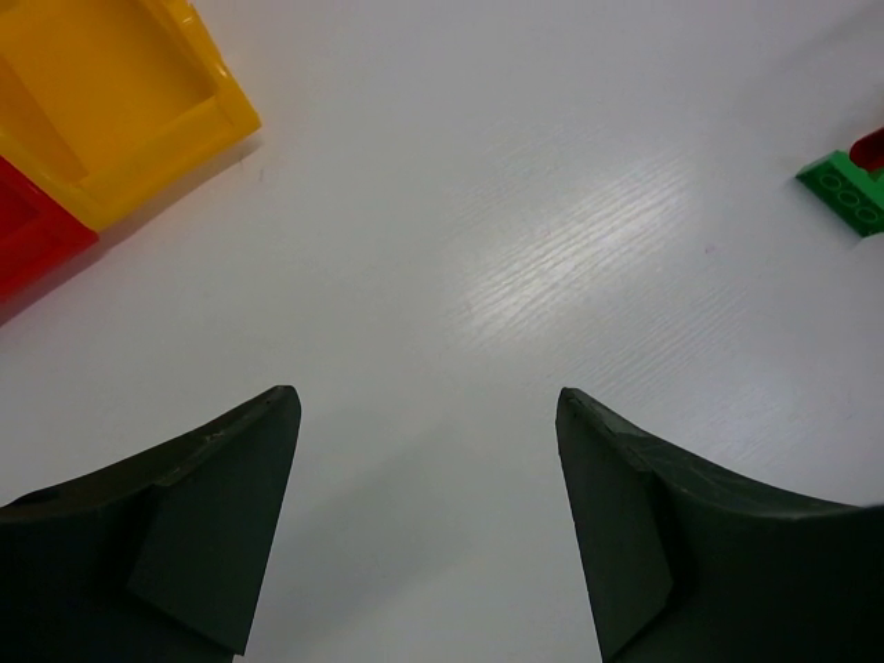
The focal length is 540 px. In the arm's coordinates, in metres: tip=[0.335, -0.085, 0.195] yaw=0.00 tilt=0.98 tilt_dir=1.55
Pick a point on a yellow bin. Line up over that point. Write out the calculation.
Yellow bin: pixel (120, 95)
Going straight down, the gripper lands at: (426, 392)
Offset right in the picture ≈ -0.192 m
Offset up in the picture ≈ 0.186 m
Picture right, in the arm's axes = (cos(yaw), sin(yaw)) = (cos(0.00), sin(0.00)) = (1.000, 0.000)
Picture up, in the arm's axes = (-sin(yaw), cos(yaw)) = (0.000, 1.000)
Move = offset right × picture right + offset up × picture up = -0.192 × (1.000, 0.000) + 0.186 × (0.000, 1.000) = (-0.192, 0.186) m
New position = tip + move = (0.335, -0.085) + (-0.192, 0.186) = (0.143, 0.101) m
Distance to move = √((-0.192)² + 0.186²) = 0.267 m
Already lined up (within 0.02 m)? 0.267 ≥ 0.02, so no
